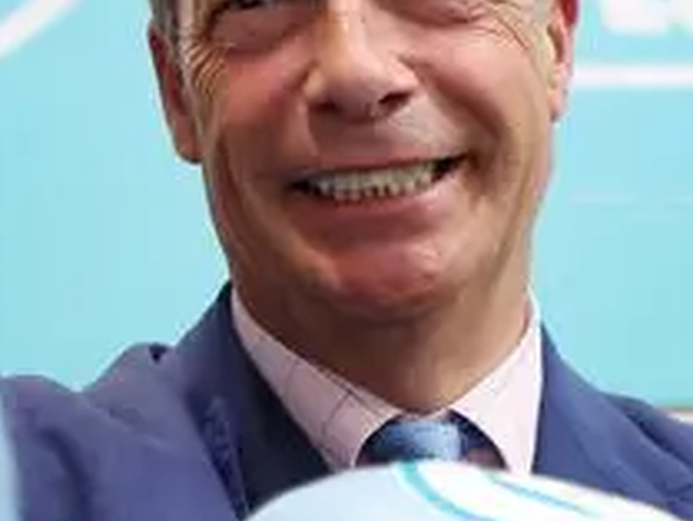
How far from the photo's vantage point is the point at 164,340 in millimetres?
1575

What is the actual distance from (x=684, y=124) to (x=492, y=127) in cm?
43

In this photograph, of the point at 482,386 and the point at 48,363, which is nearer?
the point at 482,386

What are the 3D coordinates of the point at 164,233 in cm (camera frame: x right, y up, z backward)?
(-13, 2, -159)

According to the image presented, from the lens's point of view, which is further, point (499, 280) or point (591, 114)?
point (591, 114)

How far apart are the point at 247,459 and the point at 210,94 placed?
20cm

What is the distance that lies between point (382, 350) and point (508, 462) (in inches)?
3.5

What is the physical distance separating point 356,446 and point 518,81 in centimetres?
21

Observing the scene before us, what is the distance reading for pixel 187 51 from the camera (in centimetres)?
122

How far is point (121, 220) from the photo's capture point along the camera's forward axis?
1586mm

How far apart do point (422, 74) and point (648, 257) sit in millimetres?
464

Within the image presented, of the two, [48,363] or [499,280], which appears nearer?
[499,280]

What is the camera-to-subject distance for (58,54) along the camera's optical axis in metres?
1.59

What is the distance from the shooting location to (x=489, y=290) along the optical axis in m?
1.24

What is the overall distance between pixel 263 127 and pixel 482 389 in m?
0.19

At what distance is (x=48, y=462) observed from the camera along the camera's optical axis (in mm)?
1114

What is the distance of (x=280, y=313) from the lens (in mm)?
1232

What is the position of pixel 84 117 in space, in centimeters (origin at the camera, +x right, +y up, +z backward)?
(-18, 10, -159)

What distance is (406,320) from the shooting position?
3.95 ft

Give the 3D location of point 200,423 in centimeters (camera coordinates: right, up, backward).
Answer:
(-8, -8, -118)

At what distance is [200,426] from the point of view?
1.18 meters
